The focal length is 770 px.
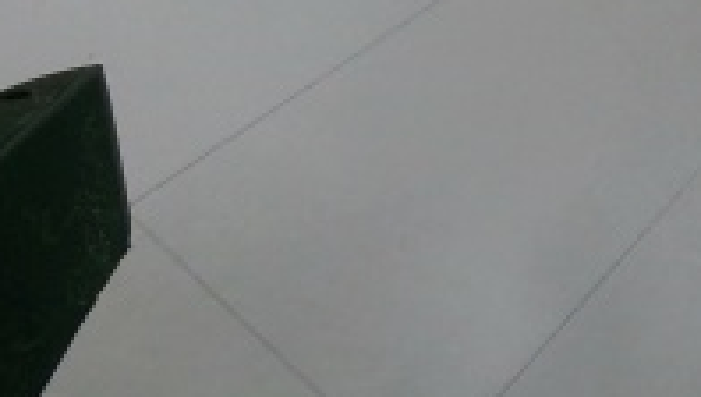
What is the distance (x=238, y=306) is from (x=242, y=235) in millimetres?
18

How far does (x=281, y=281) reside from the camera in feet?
0.509

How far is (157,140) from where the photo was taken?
183mm

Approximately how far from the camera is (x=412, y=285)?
153mm

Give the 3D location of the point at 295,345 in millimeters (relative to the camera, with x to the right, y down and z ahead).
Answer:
(-10, 27, 145)

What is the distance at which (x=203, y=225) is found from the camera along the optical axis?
0.166 meters

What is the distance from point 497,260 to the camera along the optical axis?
156 millimetres

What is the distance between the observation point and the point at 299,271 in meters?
0.157

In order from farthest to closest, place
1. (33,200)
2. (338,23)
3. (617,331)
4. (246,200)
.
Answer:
(338,23) → (246,200) → (617,331) → (33,200)

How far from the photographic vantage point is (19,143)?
3.02 inches

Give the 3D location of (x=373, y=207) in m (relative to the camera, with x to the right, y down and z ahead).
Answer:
(0.005, 0.002, 0.167)

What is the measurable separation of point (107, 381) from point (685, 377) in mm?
104

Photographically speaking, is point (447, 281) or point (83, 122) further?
point (447, 281)

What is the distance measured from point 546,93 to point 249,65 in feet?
0.251

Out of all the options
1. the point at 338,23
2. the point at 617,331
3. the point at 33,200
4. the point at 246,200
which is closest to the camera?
the point at 33,200

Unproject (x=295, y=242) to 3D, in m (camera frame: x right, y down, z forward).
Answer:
(-0.011, 0.009, 0.161)

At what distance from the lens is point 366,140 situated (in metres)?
0.180

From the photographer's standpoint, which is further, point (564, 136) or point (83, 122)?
point (564, 136)

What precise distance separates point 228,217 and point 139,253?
0.75 inches

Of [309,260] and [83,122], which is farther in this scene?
[309,260]

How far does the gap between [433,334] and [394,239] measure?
2.4 cm

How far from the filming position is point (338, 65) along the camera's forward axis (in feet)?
0.652

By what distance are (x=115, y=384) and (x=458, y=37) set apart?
122mm
